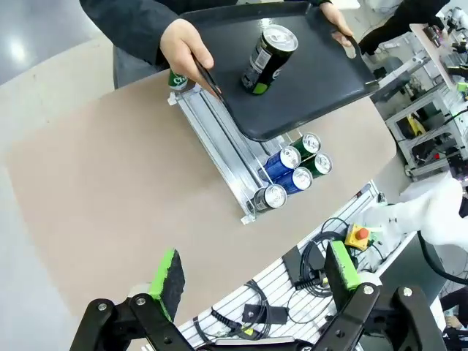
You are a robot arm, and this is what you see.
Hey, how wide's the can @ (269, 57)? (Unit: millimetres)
51mm
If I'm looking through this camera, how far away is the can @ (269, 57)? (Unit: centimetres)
37.0cm
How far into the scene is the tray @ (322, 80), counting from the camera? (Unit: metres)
0.506m
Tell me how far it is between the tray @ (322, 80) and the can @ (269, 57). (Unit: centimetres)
18.9cm
